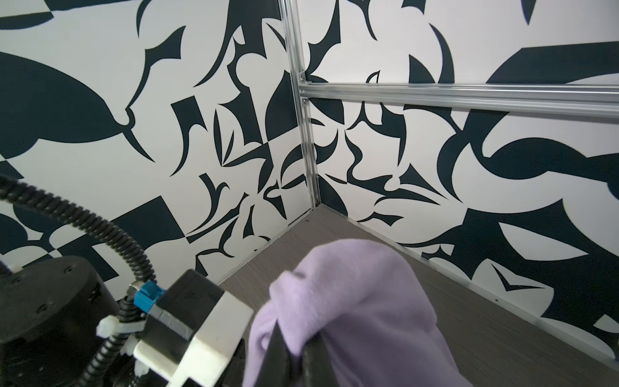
quick q: the spot at pixel (51, 97) under 68 cm from the cam? yes
I need the actual distance from the spot at pixel (515, 43) to the spot at pixel (463, 250), not the on-screen one. Answer in cm. 40.4
Find the distance between the spot at pixel (76, 243) and the camera. Answer in cm. 43.4
Which is the closer of the two, the spot at pixel (515, 43) or the spot at pixel (167, 219)? spot at pixel (515, 43)
Figure out whether the spot at pixel (463, 250) or the spot at pixel (457, 46) is nearer the camera. spot at pixel (457, 46)
How far into the scene is the spot at pixel (459, 138), counting from the camera? Answer in cm. 45.9
